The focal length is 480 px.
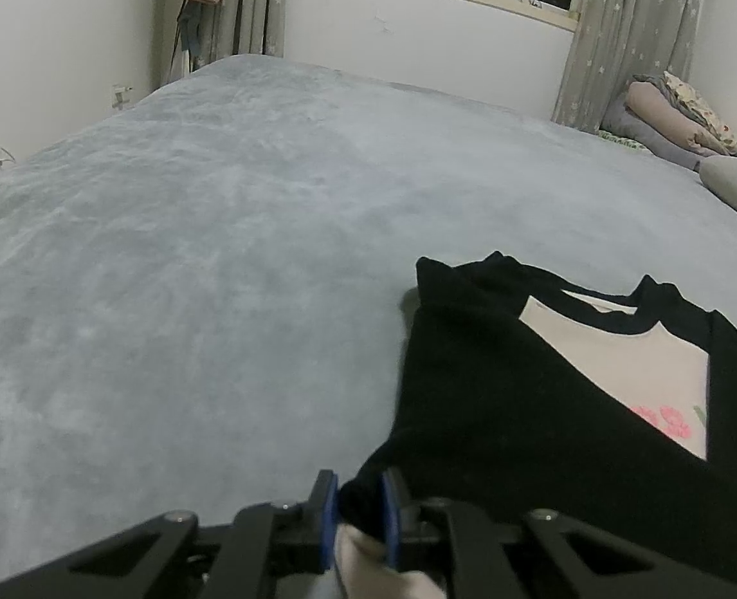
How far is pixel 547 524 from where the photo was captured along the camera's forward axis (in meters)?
0.083

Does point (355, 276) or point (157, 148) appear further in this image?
point (157, 148)

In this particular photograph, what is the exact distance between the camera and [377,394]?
204 mm

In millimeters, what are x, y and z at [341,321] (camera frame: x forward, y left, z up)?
(244, 14, -11)

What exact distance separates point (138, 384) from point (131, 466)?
1.65 inches

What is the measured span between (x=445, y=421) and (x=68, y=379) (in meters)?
0.156

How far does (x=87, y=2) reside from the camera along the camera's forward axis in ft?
4.020

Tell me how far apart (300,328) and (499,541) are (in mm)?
166

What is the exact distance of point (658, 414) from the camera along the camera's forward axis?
0.720ft

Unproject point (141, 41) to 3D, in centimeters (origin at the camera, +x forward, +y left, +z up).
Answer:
(171.5, 97.3, 117.3)

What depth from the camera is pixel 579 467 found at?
16.3 cm

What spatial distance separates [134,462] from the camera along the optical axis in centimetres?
14.8

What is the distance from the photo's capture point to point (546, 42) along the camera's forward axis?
6.647 feet

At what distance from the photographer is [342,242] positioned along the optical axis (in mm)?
319

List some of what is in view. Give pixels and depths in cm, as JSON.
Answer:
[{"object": "bed", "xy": [124, 248], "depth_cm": 26.6}, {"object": "sleeve", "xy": [478, 403], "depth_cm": 18.3}]

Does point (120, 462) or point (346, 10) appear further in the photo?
point (346, 10)

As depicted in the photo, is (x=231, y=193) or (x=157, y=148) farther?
(x=157, y=148)

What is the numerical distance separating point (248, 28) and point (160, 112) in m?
1.621
